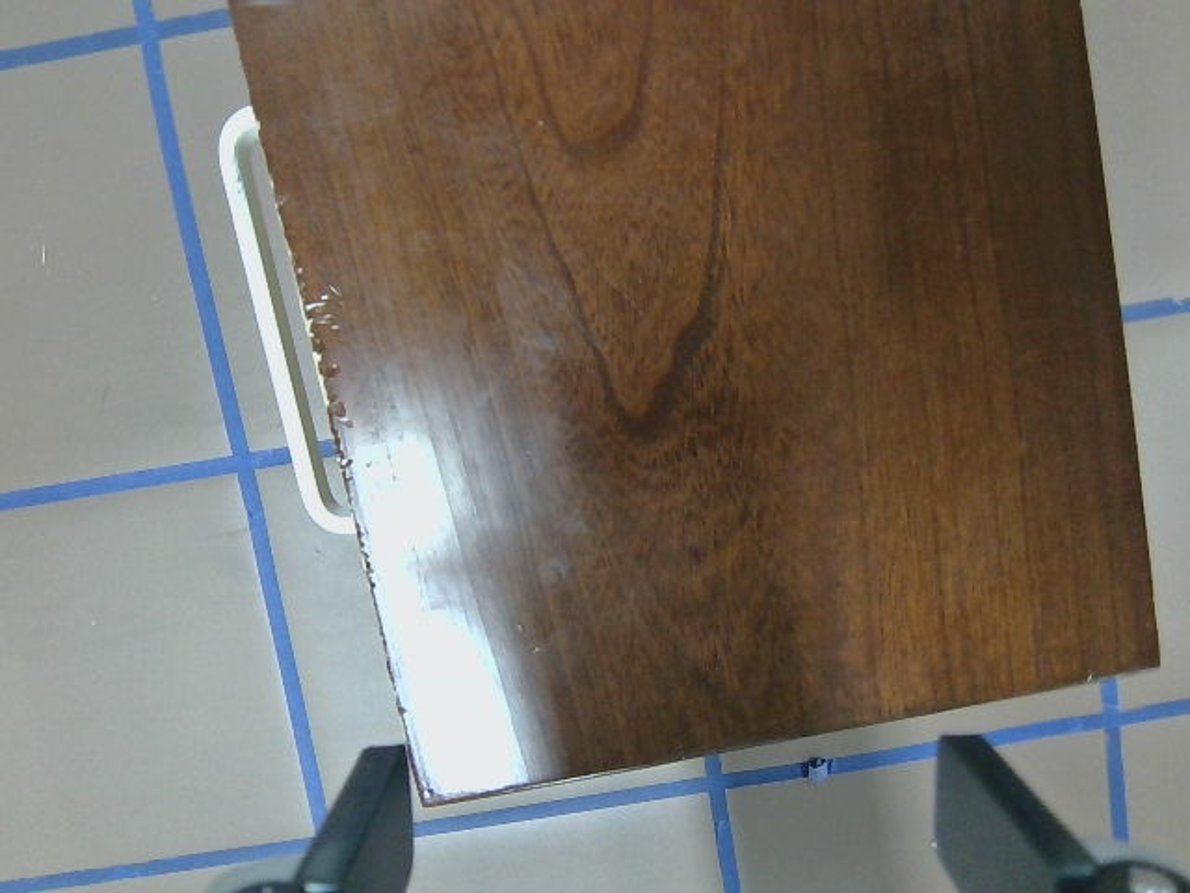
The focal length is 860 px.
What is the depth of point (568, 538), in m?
0.288
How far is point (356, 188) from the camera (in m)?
0.273
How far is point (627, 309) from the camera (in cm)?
27.8
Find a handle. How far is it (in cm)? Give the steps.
Pixel: (266, 302)
Opposite edges: (231, 116), (331, 530)
Span in pixels = √((331 − 231)² + (530 − 116)²) = 426 px
Physical span ≈ 16.2 cm
Distance = focal length × physical span / span in pixels = 860 × 16.2 / 426 = 32.7 cm
